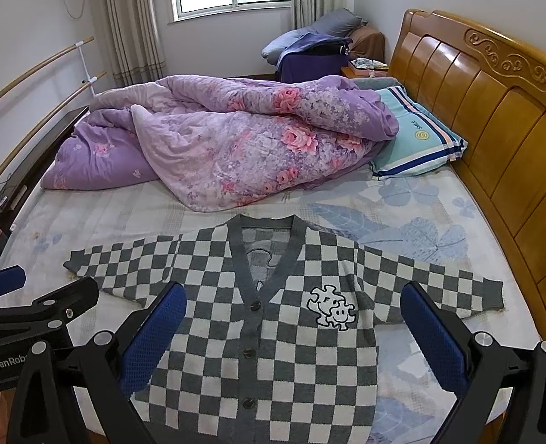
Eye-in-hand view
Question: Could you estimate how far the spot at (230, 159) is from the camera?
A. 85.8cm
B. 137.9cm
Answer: A

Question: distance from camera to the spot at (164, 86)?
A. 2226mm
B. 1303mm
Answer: B

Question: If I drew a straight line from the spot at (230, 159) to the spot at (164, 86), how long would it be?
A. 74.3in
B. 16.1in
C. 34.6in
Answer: C

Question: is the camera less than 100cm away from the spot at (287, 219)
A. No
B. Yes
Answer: B

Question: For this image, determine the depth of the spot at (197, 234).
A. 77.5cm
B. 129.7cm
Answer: A

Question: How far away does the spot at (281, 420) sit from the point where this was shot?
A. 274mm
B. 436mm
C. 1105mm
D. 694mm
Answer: B

